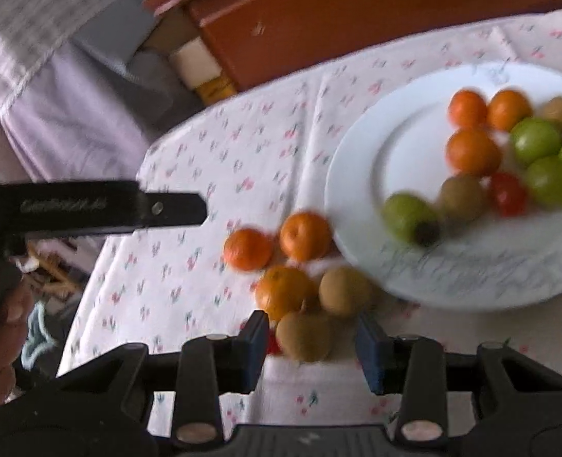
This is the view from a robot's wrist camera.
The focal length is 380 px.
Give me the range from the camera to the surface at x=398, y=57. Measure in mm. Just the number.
330
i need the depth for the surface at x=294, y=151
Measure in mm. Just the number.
320
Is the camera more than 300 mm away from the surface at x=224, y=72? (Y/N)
Y
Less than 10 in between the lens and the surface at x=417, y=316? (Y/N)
Y
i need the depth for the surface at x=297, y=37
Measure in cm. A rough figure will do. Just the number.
37
